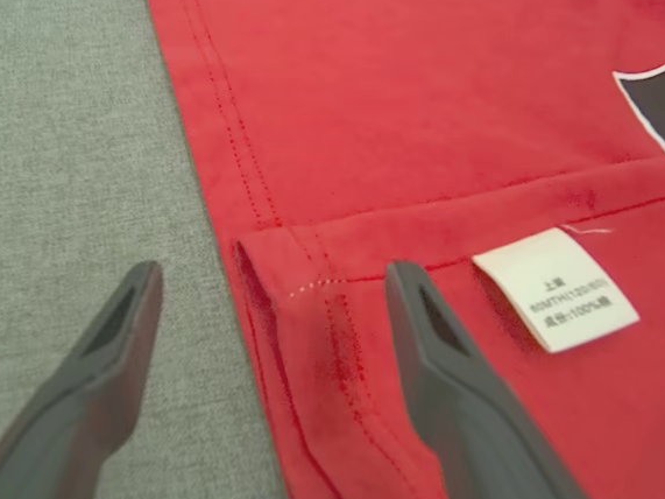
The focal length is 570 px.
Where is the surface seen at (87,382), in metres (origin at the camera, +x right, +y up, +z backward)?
(-0.033, -0.018, -0.074)

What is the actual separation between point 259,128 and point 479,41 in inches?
3.34

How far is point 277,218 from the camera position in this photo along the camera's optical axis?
0.150 m

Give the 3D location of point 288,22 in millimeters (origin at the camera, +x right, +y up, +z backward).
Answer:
(-15, 78, -192)

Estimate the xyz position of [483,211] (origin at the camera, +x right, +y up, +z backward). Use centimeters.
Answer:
(3.9, 1.0, -15.2)

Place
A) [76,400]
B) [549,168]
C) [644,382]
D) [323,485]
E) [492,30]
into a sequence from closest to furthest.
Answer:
[76,400] < [323,485] < [644,382] < [549,168] < [492,30]

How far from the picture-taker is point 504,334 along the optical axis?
0.459 feet

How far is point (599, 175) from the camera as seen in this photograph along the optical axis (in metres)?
0.164

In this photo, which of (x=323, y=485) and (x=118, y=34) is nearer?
(x=323, y=485)

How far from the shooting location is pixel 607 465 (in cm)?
12.9

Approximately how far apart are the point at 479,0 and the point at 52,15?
15.2 cm

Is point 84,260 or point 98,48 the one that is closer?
point 84,260

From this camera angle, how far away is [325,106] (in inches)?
6.79

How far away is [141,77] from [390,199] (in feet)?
0.289

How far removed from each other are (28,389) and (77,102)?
0.088m

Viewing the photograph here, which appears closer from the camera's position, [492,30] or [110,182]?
[110,182]

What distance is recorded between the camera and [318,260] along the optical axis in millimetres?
134

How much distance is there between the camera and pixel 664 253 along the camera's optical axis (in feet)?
0.513

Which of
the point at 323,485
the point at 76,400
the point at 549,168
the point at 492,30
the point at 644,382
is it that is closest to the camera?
the point at 76,400

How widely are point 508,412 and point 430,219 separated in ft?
0.257

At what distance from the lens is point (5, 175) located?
14.8 centimetres

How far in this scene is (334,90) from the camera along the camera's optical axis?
177 mm

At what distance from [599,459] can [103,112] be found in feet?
0.512
